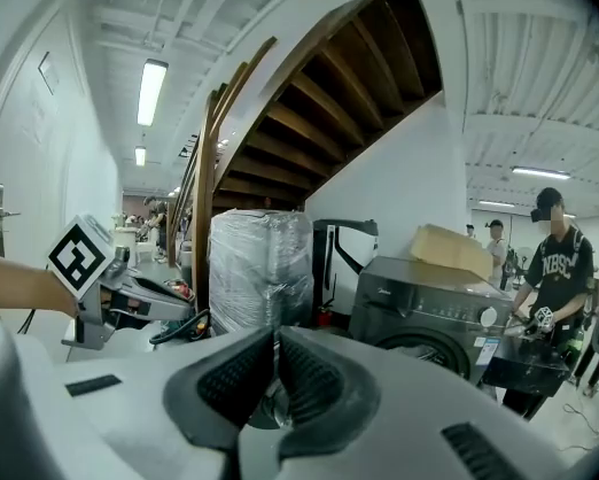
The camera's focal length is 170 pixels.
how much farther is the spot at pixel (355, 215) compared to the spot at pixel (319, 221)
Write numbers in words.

twenty-six centimetres

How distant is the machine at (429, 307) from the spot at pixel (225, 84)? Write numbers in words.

two hundred fifteen centimetres

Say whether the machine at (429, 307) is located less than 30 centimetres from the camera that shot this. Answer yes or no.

no

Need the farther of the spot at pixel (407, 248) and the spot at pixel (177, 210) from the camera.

the spot at pixel (177, 210)

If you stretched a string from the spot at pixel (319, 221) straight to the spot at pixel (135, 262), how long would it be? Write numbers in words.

three hundred fifty-eight centimetres

